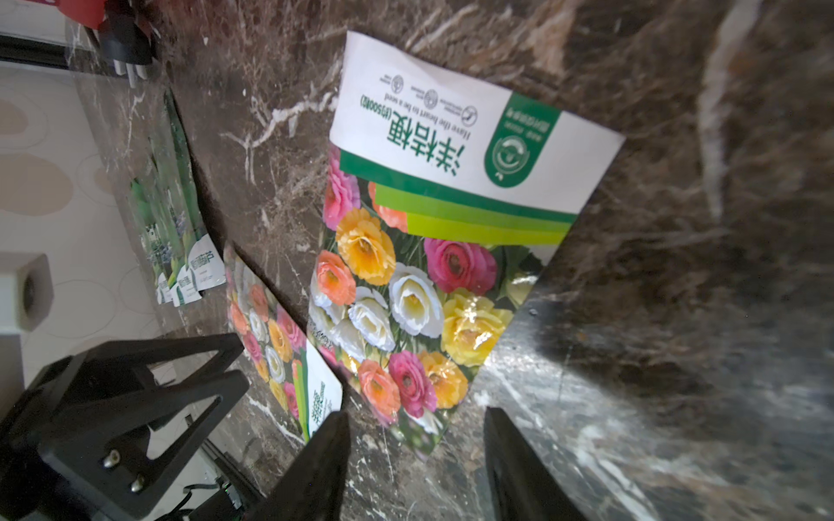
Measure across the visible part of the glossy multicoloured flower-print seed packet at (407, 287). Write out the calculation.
Actual span ≈ 16.9 cm
Edges: (364, 399), (487, 83)
Apparent span = sqrt((487 - 364)^2 + (399 - 83)^2) = 339 px
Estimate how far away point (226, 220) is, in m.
0.256
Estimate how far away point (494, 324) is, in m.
0.116
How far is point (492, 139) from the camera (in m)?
0.098
